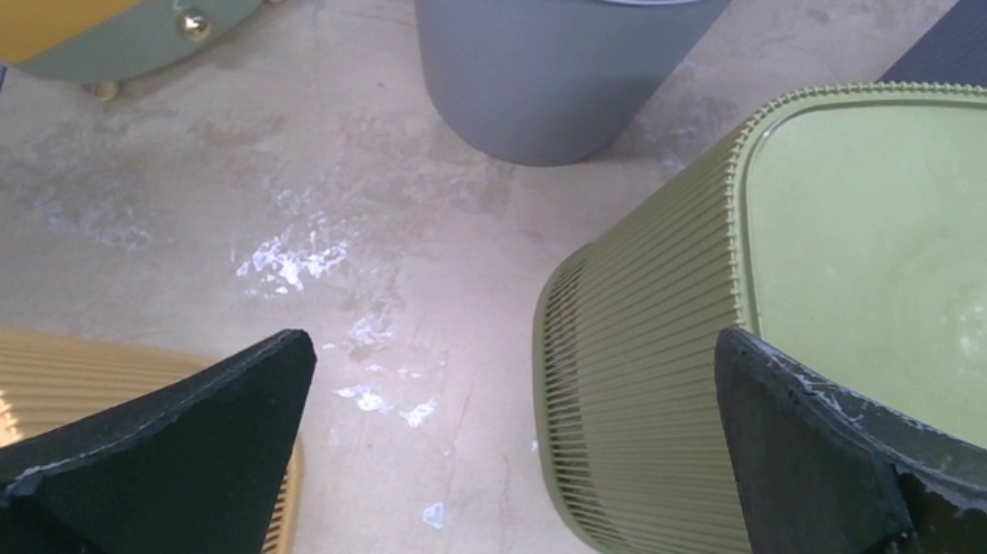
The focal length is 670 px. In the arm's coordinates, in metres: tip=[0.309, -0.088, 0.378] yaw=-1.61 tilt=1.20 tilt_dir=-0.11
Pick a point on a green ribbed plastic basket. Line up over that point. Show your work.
Green ribbed plastic basket: pixel (913, 224)
Where the gripper would land: (446, 436)
Offset right in the picture: about 0.163 m
Offset up in the picture: about 0.063 m
Picture right, in the arm's axes = (cos(yaw), sin(yaw)) = (cos(-1.61), sin(-1.61)) = (-0.039, -0.999)
Picture up, in the arm's axes = (-sin(yaw), cos(yaw)) = (0.999, -0.039)
Move = offset right * picture right + offset up * picture up = 0.163 * (-0.039, -0.999) + 0.063 * (0.999, -0.039) = (0.057, -0.165) m
Goal = tip + move = (0.309, -0.088) + (0.057, -0.165) = (0.366, -0.253) m
Length of the move = sqrt(0.057^2 + (-0.165)^2) = 0.175 m
Lined up to begin with (within 0.02 m)? 0.175 >= 0.02, so no
